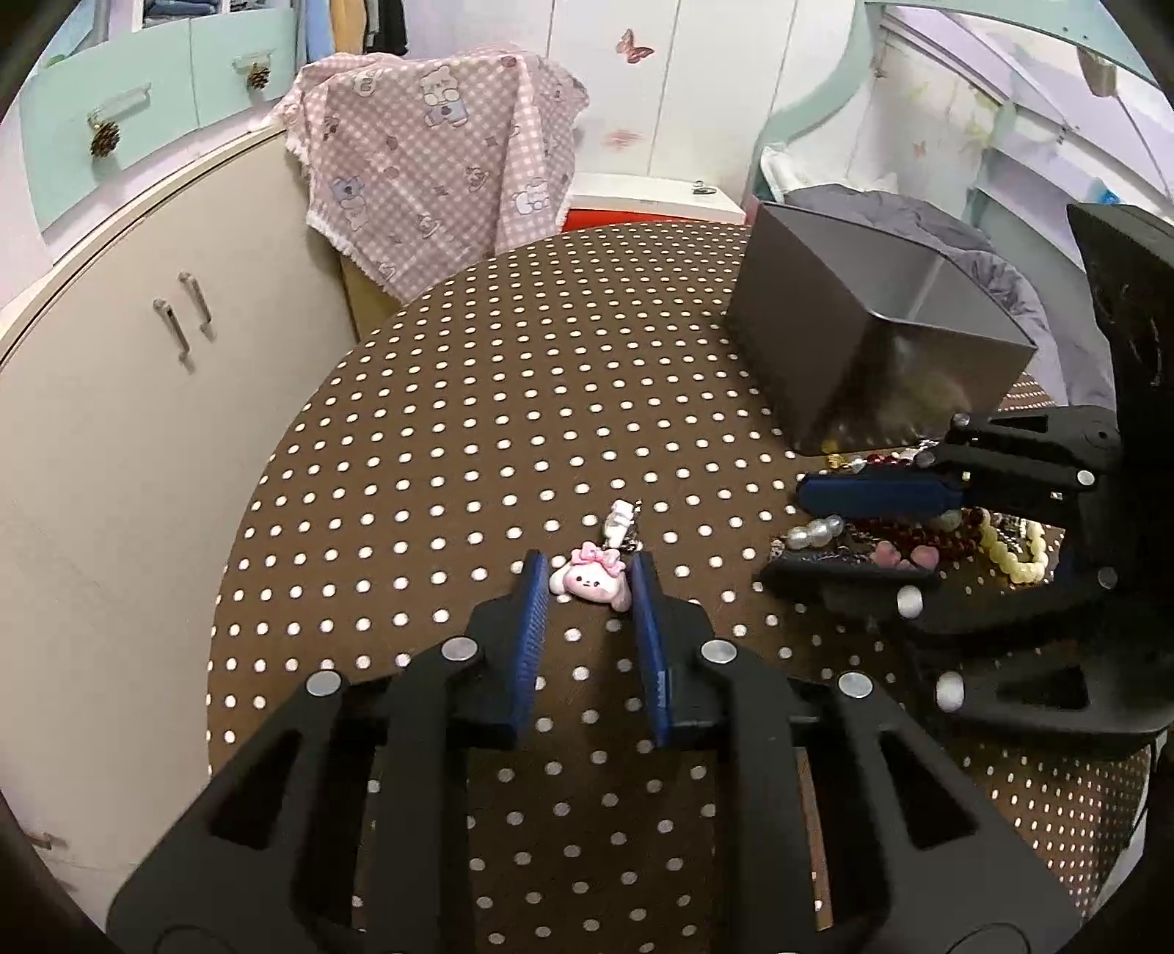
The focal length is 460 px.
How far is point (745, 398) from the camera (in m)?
0.184
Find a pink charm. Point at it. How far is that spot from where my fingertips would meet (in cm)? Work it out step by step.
Where the fingertips would meet: pixel (588, 573), depth ≈ 13.1 cm
Pink charm: pixel (593, 574), depth ≈ 12.3 cm
Ahead = object depth - fingertip depth = 12.3 - 13.1 = -0.8 cm
Right of the fingertips ≈ 0.1 cm
Down from the fingertips ≈ -0.2 cm
Total distance = √(ahead² + right² + down²) = √((-0.8)² + 0.1² + (-0.2)²) = 0.8 cm
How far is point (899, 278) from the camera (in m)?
0.206
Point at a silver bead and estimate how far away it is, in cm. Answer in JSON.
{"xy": [817, 531], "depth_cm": 13.8}
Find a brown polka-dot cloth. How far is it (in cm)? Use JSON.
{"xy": [569, 376], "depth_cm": 18.3}
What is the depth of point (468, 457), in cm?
15.2
